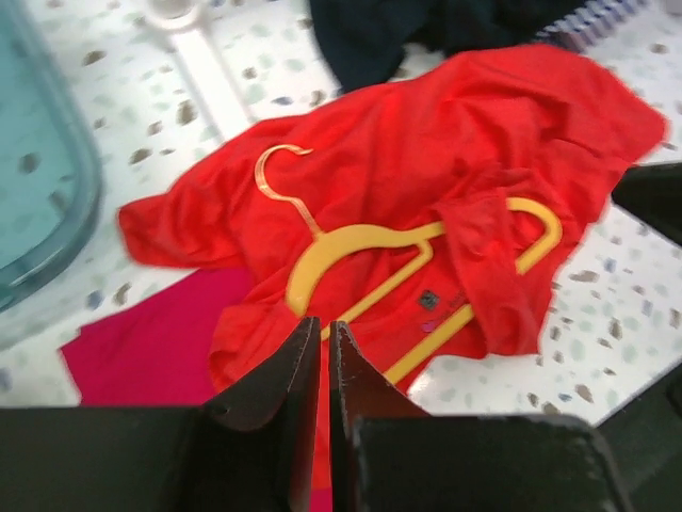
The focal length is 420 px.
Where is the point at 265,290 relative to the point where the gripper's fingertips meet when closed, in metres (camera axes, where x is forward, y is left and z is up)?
(0.188, 0.058, -0.001)

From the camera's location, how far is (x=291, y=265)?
13.28 inches

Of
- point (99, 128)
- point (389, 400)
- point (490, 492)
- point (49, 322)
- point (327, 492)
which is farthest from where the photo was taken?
point (99, 128)

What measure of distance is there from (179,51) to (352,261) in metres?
0.253

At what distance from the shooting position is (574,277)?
0.422 meters

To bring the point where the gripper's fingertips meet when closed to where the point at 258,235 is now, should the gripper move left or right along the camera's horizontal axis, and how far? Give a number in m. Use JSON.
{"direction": "left", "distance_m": 0.064}

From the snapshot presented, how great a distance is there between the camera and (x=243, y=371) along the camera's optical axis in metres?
0.310

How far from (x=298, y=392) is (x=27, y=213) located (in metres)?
0.383

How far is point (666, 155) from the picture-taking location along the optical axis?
1.539 ft

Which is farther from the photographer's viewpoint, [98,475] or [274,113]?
[274,113]

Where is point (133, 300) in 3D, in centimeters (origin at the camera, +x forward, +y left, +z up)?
(35.3, 18.3, -3.5)

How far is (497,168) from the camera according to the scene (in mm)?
386

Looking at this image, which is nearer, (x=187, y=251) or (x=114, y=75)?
(x=187, y=251)

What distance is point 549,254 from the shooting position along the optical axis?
0.405 metres

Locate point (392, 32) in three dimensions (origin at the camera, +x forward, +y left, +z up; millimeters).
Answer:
(387, -42, 213)

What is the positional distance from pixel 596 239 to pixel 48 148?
53.8 centimetres

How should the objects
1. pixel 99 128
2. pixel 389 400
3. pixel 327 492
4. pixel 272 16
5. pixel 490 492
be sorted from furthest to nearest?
1. pixel 272 16
2. pixel 99 128
3. pixel 389 400
4. pixel 327 492
5. pixel 490 492

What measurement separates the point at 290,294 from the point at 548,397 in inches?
10.47

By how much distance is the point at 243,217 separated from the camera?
34.2 cm

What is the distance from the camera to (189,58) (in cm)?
38.1

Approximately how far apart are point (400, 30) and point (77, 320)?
15.10 inches

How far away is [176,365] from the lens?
0.333 metres

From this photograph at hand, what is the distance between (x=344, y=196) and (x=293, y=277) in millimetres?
81

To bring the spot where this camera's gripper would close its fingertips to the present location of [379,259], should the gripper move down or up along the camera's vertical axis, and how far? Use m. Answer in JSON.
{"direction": "up", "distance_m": 0.024}

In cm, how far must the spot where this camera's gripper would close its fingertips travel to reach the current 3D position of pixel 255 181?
22.4

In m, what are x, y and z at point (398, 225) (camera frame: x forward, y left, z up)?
(0.382, -0.046, 0.031)
